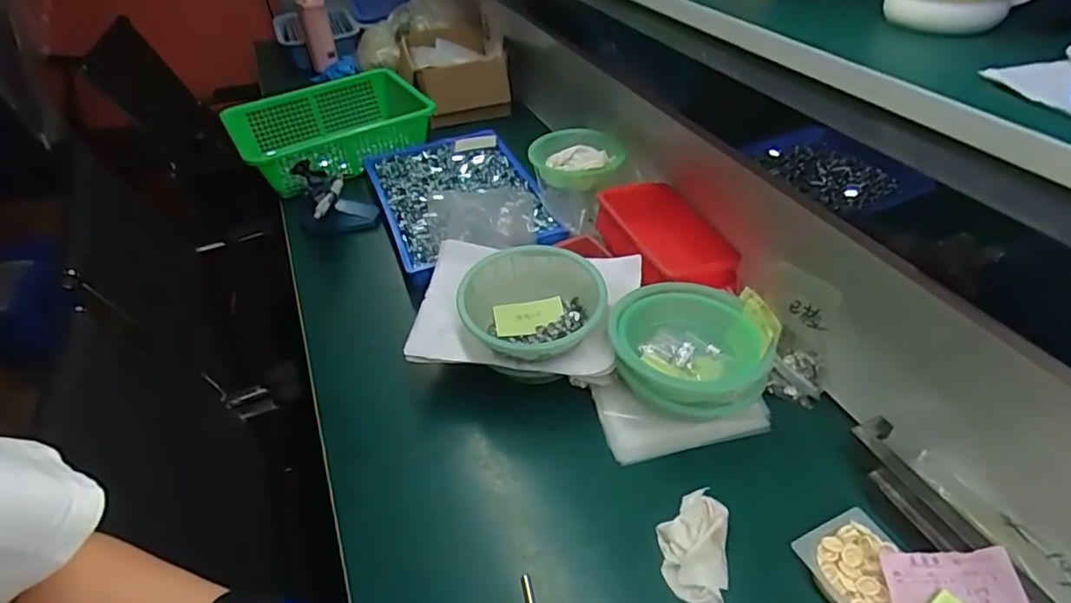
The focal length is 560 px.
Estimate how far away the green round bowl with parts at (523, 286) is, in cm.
75.0
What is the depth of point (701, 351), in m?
0.659
